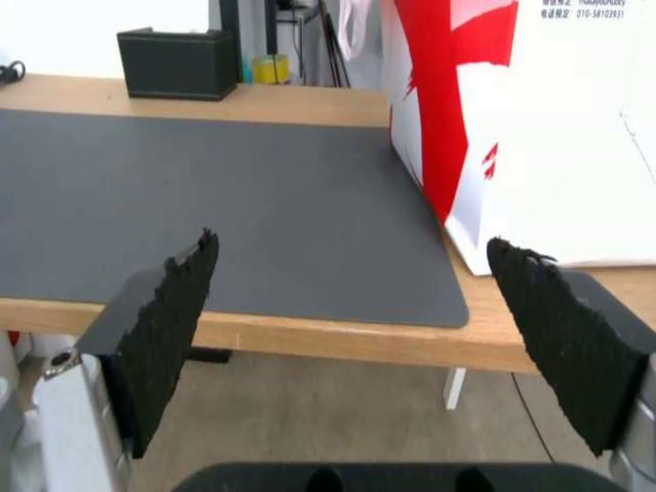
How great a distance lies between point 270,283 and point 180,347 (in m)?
0.209

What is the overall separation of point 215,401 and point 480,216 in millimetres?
1100

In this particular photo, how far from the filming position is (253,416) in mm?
1118

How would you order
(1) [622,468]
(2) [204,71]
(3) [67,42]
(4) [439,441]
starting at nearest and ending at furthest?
(1) [622,468]
(2) [204,71]
(3) [67,42]
(4) [439,441]

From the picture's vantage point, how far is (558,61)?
246 millimetres

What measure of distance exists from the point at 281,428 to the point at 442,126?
0.988 metres

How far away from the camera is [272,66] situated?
1.051 m

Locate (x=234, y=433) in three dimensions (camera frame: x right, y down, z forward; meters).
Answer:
(-0.312, 0.454, 1.078)

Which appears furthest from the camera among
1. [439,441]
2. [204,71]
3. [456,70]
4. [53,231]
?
[439,441]

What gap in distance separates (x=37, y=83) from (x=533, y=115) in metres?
1.003

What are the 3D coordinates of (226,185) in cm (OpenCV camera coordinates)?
(-13.5, -5.9, 43.3)

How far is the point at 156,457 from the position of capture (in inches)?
40.06

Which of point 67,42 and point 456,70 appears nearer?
point 456,70

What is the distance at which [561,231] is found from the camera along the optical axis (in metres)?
0.299

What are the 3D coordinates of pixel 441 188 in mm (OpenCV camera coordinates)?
(107, -43, 327)

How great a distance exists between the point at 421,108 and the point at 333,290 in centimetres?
15.7

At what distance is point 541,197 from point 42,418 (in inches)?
12.93

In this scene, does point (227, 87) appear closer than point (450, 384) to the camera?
Yes

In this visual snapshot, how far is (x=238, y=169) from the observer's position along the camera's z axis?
18.41 inches

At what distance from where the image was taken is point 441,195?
327mm

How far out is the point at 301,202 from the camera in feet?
1.337

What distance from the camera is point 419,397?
1.198 m

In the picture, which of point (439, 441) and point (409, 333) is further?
point (439, 441)
